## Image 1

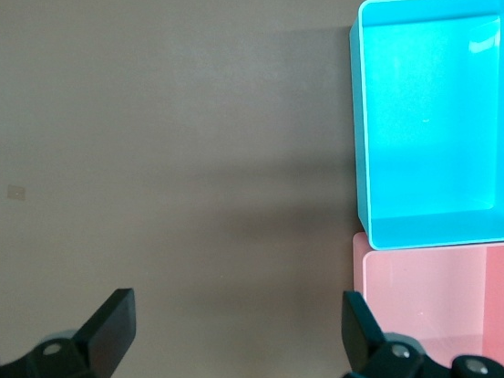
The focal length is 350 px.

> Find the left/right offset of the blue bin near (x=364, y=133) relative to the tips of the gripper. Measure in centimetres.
right by 14 centimeters
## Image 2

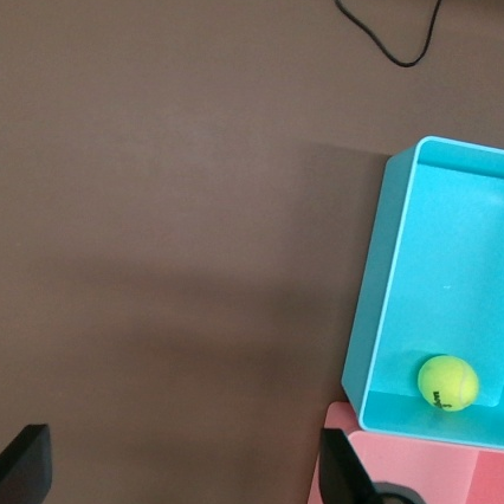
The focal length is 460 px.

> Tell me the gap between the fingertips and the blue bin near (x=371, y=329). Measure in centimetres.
40 centimeters
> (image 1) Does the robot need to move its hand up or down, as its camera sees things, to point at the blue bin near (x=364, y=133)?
up
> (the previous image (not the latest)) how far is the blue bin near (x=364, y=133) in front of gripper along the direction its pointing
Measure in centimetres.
31 centimeters
